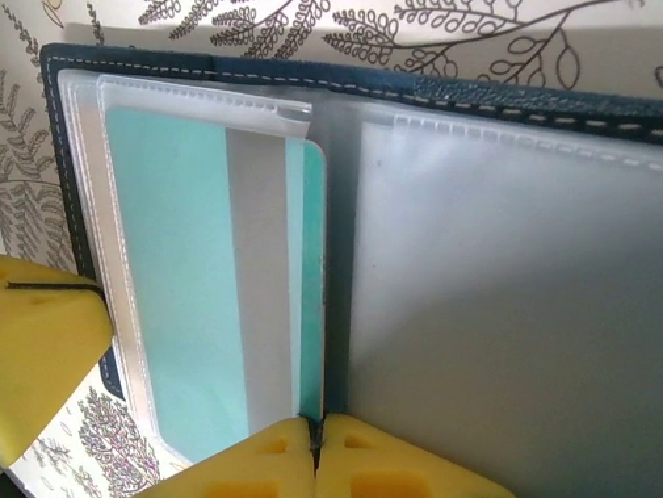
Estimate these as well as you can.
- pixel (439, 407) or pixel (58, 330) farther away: pixel (58, 330)
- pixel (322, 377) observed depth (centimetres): 9.0
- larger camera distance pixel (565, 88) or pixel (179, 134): pixel (179, 134)
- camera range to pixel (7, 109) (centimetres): 15.4
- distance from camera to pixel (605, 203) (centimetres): 6.2
